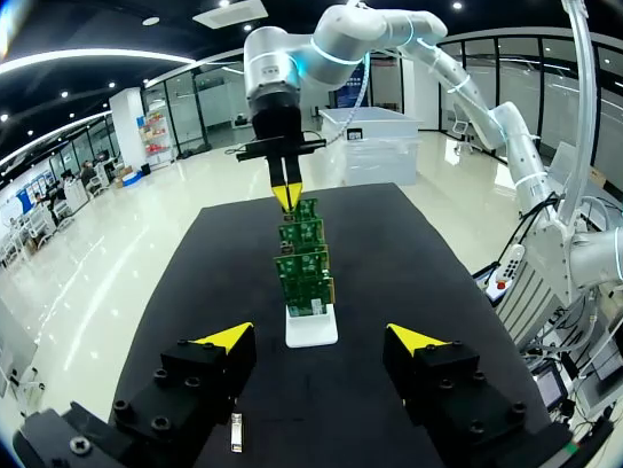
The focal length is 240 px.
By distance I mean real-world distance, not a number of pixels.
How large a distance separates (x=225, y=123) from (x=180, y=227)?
3.672 metres

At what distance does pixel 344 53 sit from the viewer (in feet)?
1.013

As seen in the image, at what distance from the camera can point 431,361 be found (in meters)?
0.066

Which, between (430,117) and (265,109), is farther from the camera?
(430,117)

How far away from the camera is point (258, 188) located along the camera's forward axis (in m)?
2.933

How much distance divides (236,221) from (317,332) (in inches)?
17.95

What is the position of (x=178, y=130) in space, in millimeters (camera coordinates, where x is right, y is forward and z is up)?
(-3322, 4902, 2546)

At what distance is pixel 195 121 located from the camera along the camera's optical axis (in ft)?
16.041

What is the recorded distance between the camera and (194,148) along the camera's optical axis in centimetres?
513.6

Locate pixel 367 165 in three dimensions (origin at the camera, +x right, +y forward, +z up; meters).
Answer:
(0.581, 2.437, 0.724)

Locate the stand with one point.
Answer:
(312, 327)

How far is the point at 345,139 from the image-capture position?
228.1 cm

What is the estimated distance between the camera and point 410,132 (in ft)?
7.522

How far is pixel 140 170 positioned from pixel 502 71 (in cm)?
787.5

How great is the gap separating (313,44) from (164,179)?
498.3 cm

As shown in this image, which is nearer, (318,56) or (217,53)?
(318,56)

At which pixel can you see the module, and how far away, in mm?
(236, 433), 221 mm

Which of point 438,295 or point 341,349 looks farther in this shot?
point 438,295

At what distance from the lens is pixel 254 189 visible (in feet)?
9.575
